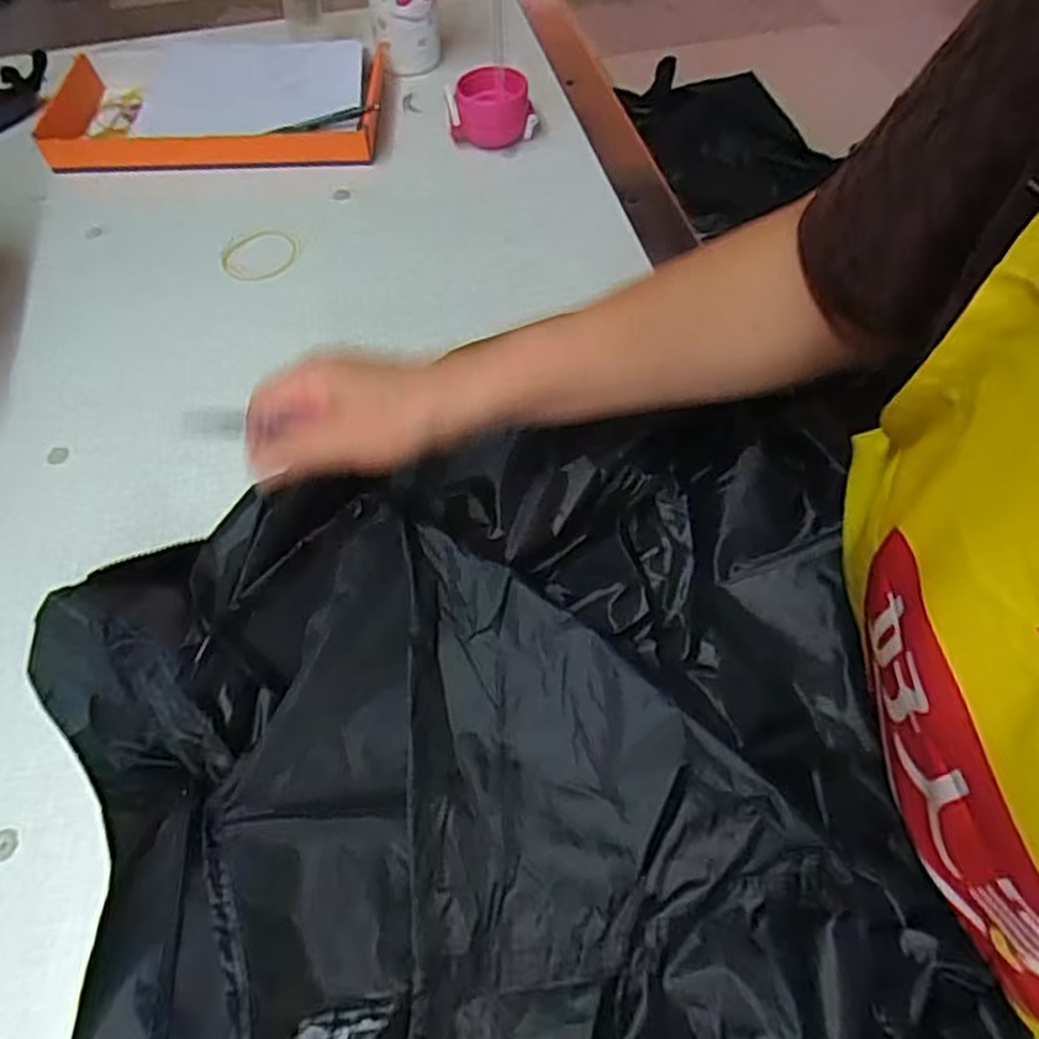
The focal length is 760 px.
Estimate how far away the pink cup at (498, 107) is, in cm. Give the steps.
Edge pixels: (449, 114), (536, 114)
True size ≈ 8.2 cm
Size in pixels = 536 - 449 = 87 px
Distance = focal length · true size / size in pixels = 760 · 8.2 / 87 = 71.6 cm
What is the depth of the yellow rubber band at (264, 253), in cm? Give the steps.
Edge pixels: (221, 268), (298, 244)
True size ≈ 6.8 cm
Size in pixels = √((298 - 221)² + (268 - 244)²) = 81 px
Distance = focal length · true size / size in pixels = 760 · 6.8 / 81 = 63.8 cm
